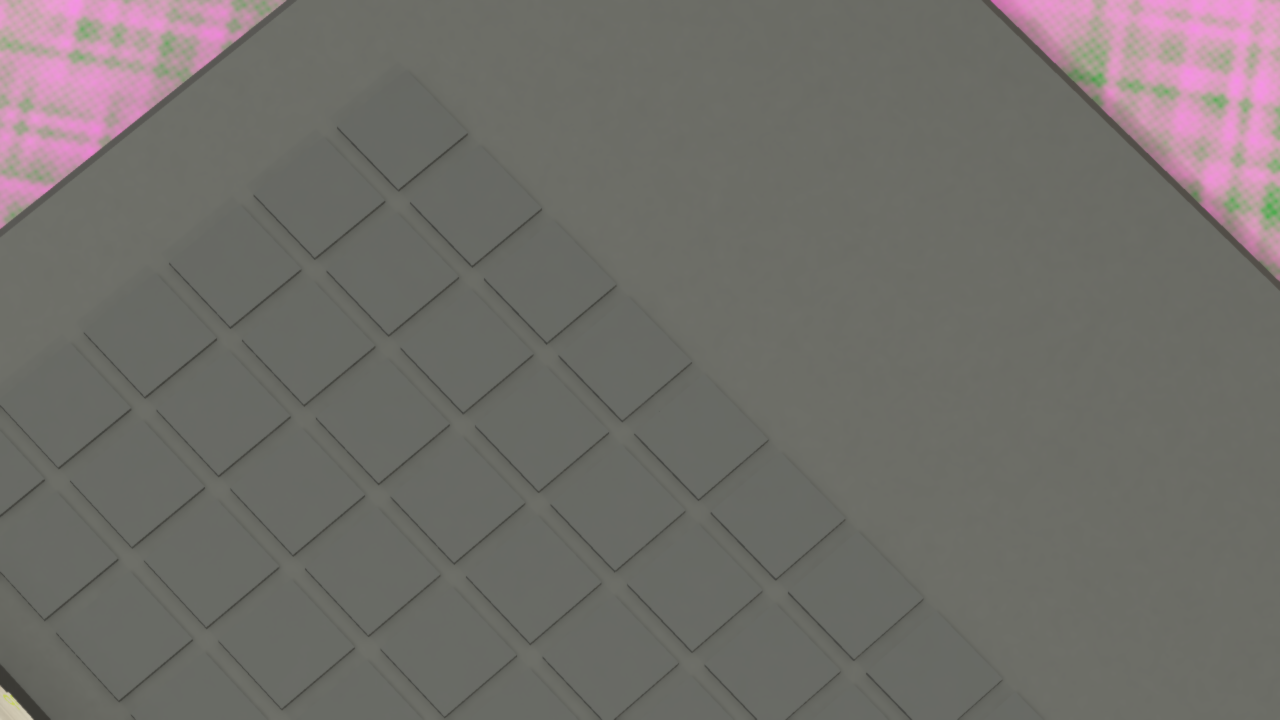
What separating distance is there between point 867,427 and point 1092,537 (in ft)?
0.138

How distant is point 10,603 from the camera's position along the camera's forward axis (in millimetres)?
850

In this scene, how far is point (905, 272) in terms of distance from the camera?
87.6 cm

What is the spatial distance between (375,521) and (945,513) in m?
0.096

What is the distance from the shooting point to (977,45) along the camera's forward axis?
0.892 m

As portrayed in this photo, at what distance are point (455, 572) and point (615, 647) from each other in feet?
0.098

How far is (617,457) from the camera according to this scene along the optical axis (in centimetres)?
86.1

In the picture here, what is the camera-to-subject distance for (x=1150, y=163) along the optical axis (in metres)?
0.885

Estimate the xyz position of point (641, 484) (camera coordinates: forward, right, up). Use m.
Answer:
(0.860, 0.000, -0.021)

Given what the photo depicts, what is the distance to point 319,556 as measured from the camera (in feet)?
2.801

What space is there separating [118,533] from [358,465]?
42 millimetres

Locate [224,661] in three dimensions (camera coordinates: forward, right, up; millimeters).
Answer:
(848, -69, -50)

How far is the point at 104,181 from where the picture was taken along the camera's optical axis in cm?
87.9

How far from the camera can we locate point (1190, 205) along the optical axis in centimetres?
88.2

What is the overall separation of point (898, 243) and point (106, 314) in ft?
0.445

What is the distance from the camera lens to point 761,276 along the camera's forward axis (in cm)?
87.5

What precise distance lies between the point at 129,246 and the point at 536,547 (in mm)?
88

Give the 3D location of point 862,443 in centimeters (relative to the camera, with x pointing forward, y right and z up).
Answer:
(86.4, 3.8, -1.4)
